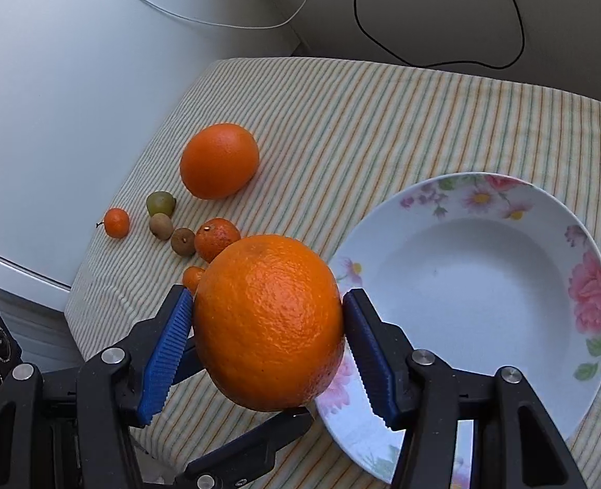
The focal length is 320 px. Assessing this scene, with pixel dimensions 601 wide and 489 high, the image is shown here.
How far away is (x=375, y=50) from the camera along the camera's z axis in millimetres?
464

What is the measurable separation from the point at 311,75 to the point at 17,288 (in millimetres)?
484

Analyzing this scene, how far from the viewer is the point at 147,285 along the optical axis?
0.997 ft

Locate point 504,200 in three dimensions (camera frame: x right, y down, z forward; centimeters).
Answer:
(12.2, -2.2, 16.1)

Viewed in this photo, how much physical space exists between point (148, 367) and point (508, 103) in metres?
0.283

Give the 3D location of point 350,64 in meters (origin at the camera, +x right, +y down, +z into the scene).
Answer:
(0.056, -0.182, 0.290)

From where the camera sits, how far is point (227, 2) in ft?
1.337

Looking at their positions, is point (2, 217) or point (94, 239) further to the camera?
point (94, 239)

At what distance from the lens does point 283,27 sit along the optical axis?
512mm

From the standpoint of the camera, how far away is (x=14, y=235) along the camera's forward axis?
30.3 centimetres

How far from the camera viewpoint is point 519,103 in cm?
19.6

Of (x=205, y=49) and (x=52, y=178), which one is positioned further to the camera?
(x=205, y=49)

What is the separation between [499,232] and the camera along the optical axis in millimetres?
165

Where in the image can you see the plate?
(594, 300)

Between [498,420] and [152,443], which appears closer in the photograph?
[498,420]

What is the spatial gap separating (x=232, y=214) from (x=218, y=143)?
0.068 metres

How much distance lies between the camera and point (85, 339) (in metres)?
0.324

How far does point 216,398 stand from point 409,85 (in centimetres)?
30.5
